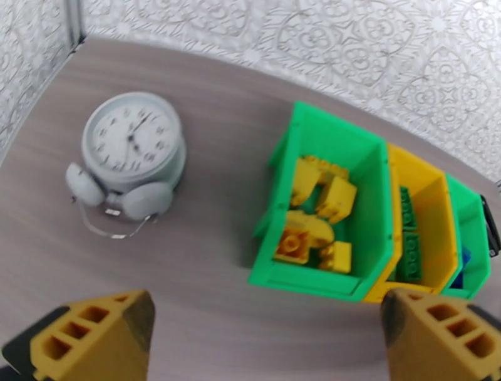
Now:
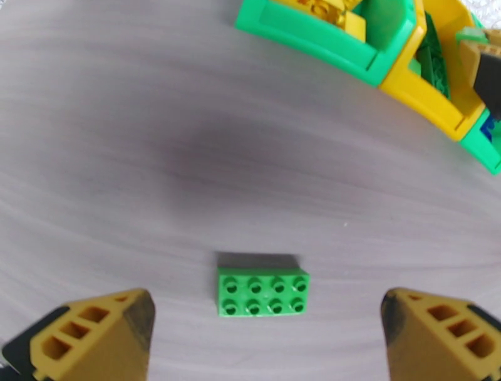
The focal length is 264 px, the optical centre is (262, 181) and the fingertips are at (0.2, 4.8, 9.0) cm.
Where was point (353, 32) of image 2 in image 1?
[340, 261]
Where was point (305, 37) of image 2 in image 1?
[303, 285]
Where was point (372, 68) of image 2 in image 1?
[355, 293]
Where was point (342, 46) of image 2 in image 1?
[331, 283]
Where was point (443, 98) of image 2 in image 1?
[414, 286]
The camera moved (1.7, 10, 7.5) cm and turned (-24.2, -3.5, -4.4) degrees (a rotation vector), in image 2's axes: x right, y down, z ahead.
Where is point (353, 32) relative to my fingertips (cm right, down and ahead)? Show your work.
Match in image 1: (340, 261)
Lens distortion: too large to triangulate
Depth: about 17.6 cm
Right of the camera: about 7.3 cm
Down from the camera: about -12.0 cm
From the fingertips = (right, down, depth) - fingertips = (7.3, -12.0, 17.6) - (0.2, 4.8, 9.0) = (7.1, -16.8, 8.6) cm
If I closed now, would that point be between the fingertips? no
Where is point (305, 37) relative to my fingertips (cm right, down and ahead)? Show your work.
Match in image 1: (303, 285)
Lens distortion: too large to triangulate
Depth: about 16.4 cm
Right of the camera: about 3.0 cm
Down from the camera: about -10.3 cm
From the fingertips = (right, down, depth) - fingertips = (3.0, -10.3, 16.4) - (0.2, 4.8, 9.0) = (2.8, -15.1, 7.4) cm
If I closed now, would that point be between the fingertips? no
